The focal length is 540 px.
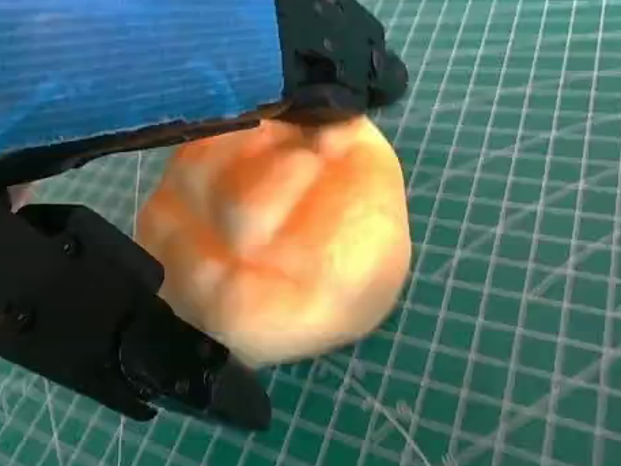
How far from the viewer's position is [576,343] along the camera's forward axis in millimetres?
132

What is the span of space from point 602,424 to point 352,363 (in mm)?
57

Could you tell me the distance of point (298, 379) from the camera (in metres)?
0.145

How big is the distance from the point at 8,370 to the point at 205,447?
0.257 feet

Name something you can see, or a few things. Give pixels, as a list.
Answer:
- round golden bread roll (279, 234)

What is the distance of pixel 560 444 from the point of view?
0.397 ft

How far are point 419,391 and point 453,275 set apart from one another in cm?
3.4

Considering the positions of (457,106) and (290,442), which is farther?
(457,106)

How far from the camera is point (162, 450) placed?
0.142 metres

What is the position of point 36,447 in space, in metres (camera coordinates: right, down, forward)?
(-0.080, 0.062, 0.152)

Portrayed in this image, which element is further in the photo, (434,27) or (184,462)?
(434,27)

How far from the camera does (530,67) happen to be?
18.8 centimetres

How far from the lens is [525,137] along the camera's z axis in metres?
0.171

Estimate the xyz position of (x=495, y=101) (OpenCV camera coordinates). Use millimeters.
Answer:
(63, -45, 183)

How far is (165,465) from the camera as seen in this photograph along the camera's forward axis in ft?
0.459

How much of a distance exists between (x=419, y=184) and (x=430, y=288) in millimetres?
38

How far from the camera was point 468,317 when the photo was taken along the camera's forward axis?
0.143 m
